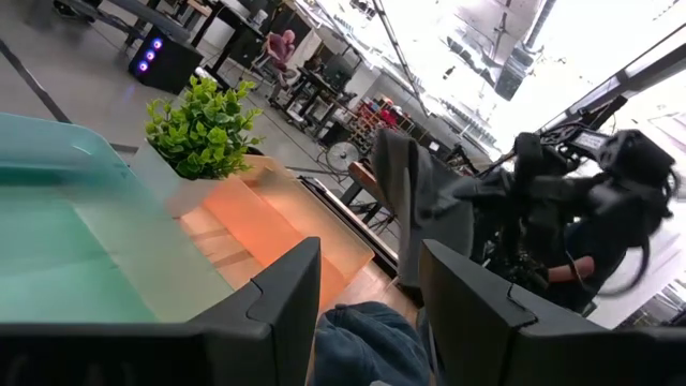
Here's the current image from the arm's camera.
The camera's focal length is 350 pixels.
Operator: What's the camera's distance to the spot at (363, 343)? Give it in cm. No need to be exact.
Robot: 38 centimeters.
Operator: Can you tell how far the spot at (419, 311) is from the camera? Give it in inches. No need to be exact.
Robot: Close to 28 inches.
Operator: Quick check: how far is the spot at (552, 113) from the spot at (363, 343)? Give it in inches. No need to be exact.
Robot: The distance is about 188 inches.
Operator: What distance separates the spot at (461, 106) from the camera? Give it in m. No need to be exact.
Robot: 4.84 meters or so.
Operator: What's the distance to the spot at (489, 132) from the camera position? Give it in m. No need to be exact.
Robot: 4.81 meters or so.
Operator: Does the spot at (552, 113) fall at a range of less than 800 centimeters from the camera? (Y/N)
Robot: Y
